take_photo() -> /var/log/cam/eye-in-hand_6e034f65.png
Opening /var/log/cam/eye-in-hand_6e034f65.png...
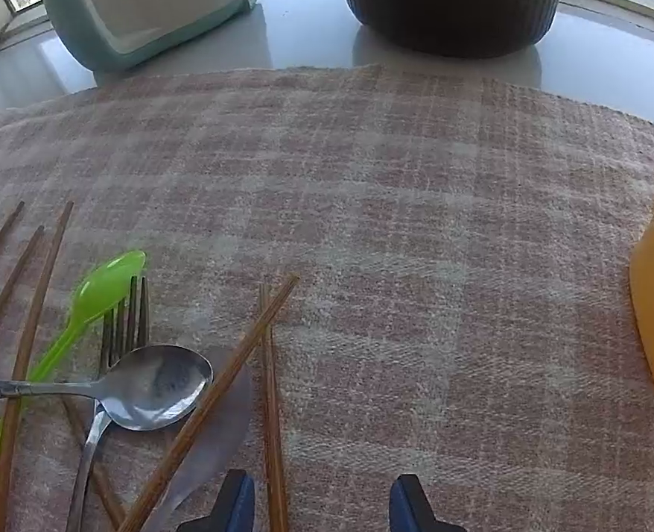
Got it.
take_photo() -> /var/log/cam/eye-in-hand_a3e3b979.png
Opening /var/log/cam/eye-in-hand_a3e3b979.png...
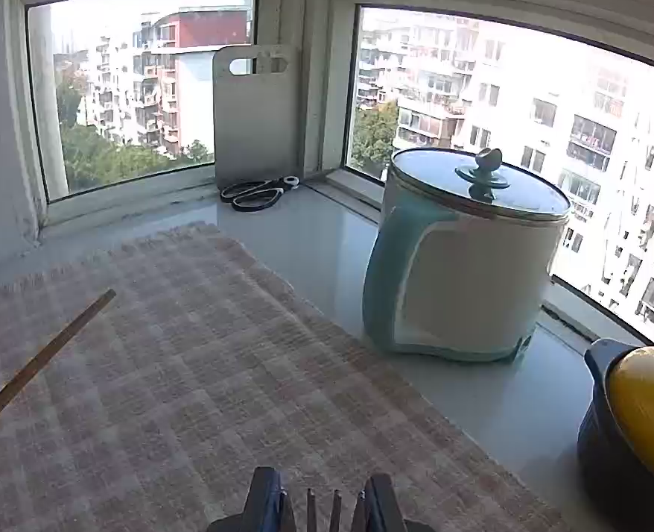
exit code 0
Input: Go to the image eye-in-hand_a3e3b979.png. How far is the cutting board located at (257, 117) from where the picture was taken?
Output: 27.3 in
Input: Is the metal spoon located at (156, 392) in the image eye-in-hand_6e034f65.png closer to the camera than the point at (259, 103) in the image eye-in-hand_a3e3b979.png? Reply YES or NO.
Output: YES
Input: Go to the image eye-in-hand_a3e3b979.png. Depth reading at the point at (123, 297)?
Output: 17.6 in
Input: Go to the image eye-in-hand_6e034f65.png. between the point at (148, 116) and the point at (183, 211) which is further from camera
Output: the point at (148, 116)
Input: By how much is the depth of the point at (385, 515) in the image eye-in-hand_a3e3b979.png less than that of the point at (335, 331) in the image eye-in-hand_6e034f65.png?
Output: 3.3 in
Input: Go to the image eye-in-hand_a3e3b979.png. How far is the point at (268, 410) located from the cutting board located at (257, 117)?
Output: 19.9 in
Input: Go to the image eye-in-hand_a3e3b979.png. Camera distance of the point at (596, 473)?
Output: 10.3 in
